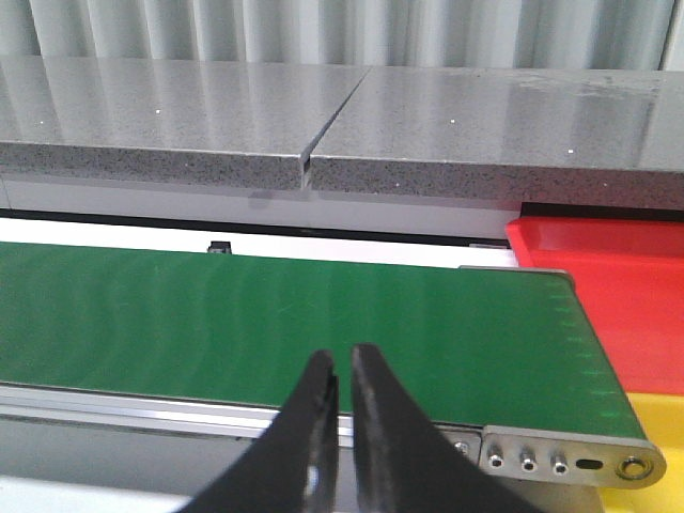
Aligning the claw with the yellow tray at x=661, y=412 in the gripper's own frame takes 19.0 cm right and 13.6 cm down.
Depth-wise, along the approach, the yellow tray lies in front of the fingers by 16.8 cm.
